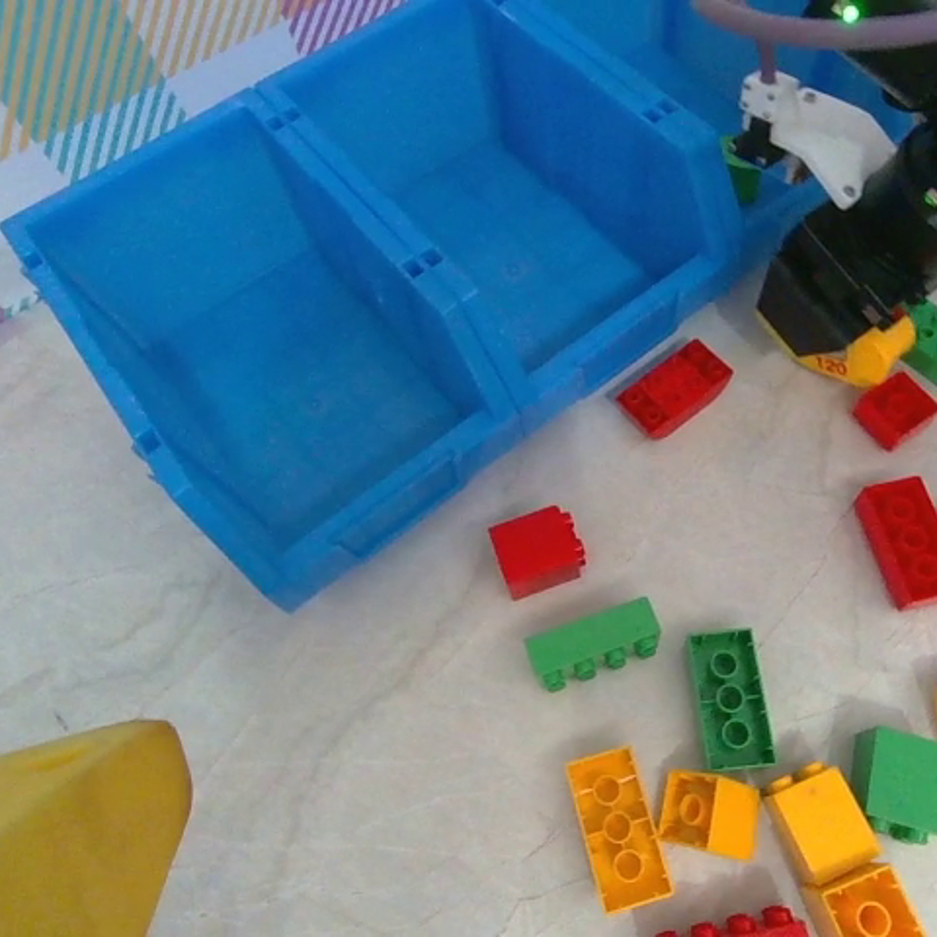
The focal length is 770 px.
If the arm on the image's left takes whichever of the two is further left, which does it take, the green lego near [896, 766] or the long green brick near [733, 711]?
Answer:
the long green brick
If the image centre were the origin and the x-axis pointed right, would the yellow brick near [822, 828]'s x value be negative or positive?
Answer:
positive
Which direction, left or right, do you sweep the yellow brick near [822, 828] to get it farther from the gripper, as the camera sees it?
Answer:
right
To keep a tool well away from the long green brick near [733, 711], on which side of the green lego near [896, 766] should it wait, left or right in the image?
Answer:
right
